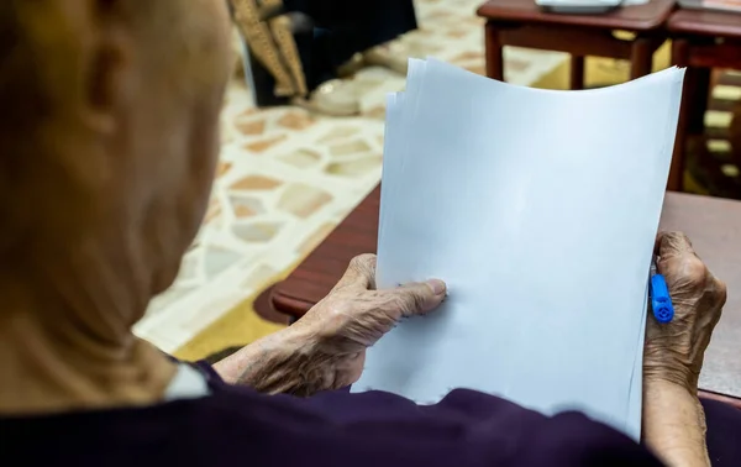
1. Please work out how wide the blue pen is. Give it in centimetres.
1.3 centimeters
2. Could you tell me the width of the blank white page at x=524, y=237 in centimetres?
21.3 centimeters
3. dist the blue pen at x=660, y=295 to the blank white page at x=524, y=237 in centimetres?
11.3 centimeters
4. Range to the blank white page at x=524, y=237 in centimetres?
94.9 centimeters
